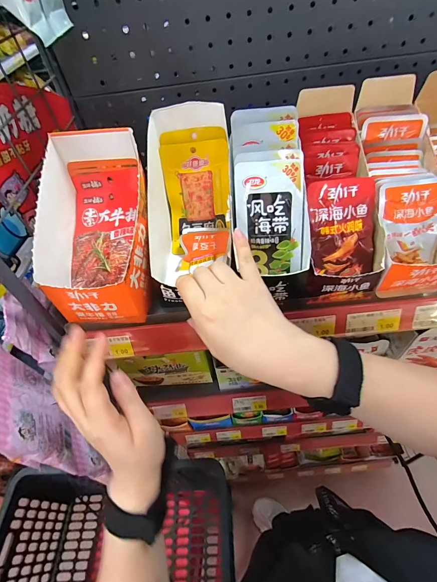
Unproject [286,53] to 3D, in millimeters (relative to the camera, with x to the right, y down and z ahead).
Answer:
(88, -309, 370)

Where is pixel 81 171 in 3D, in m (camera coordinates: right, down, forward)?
(-0.160, -0.140, 0.338)

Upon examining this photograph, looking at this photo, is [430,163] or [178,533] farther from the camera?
[178,533]

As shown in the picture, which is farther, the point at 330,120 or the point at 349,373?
the point at 330,120

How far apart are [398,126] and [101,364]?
1.309 feet

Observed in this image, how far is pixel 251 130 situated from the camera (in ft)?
0.99

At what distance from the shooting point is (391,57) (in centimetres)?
38.0

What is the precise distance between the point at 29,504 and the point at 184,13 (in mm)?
1001

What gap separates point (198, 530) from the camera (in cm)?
77.9

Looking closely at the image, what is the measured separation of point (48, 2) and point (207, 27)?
0.17 meters

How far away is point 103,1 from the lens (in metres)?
0.33

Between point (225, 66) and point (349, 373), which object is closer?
point (349, 373)

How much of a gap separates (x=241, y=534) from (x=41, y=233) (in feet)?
4.23

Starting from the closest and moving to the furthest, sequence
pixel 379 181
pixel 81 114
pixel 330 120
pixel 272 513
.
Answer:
pixel 379 181, pixel 330 120, pixel 81 114, pixel 272 513

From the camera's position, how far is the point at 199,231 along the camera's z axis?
1.274 feet

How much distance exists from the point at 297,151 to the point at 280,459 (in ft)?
3.71

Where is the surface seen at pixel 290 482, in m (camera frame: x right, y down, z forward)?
(0.289, 0.760, 1.153)

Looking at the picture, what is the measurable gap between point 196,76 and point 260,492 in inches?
52.93

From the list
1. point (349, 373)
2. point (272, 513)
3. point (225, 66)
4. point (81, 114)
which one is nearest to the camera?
point (349, 373)

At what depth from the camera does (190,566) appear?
0.74 metres

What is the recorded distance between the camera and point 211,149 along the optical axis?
1.195 ft

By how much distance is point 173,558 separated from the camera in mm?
743

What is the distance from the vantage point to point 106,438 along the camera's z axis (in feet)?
0.78
